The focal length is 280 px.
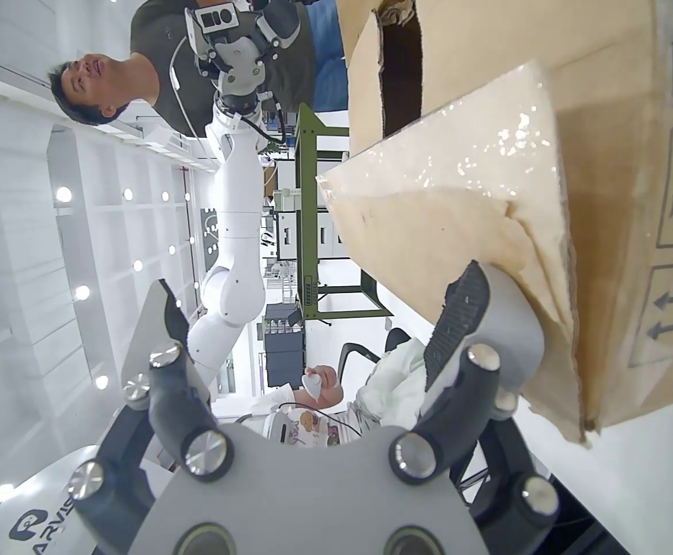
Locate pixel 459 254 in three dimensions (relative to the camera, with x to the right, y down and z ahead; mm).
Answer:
(51, -10, 117)

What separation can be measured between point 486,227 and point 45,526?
1.405 feet

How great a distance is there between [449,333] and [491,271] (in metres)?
0.025

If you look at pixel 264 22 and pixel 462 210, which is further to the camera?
pixel 264 22

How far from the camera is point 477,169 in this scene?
9.2 centimetres

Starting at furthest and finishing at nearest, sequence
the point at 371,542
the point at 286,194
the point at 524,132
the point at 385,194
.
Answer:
the point at 286,194, the point at 385,194, the point at 524,132, the point at 371,542

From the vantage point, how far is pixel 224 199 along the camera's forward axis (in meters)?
0.451

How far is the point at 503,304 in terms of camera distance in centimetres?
8.1

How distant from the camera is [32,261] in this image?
341.4 cm

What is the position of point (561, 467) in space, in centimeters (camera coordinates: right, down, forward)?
(21.9, 18.4, 26.1)

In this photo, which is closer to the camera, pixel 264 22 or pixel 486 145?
pixel 486 145

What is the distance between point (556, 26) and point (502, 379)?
0.115 metres

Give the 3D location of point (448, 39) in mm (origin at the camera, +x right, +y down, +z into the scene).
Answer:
(56, -118, 127)

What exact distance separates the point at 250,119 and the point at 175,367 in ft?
1.467

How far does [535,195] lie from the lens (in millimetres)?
75

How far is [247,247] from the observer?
47.8cm

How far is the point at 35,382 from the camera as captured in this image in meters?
3.495

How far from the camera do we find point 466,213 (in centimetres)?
10.3

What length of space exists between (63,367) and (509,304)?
5.966m

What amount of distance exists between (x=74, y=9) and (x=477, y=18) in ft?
19.501

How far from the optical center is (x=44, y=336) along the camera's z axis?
3.621 m

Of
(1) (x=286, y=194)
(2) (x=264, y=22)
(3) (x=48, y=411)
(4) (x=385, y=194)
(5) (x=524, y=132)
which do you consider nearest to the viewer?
(5) (x=524, y=132)
